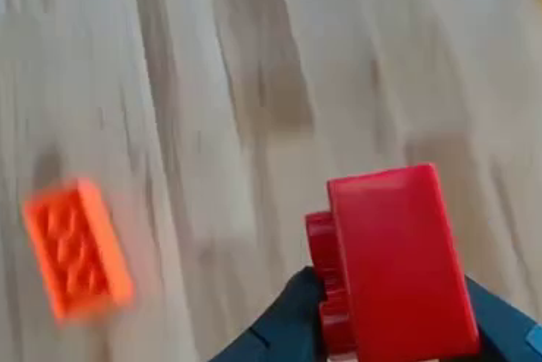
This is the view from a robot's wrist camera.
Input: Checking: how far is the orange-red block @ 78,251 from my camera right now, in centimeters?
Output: 24.0 centimeters
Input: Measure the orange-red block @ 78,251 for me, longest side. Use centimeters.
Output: 6.8 centimeters
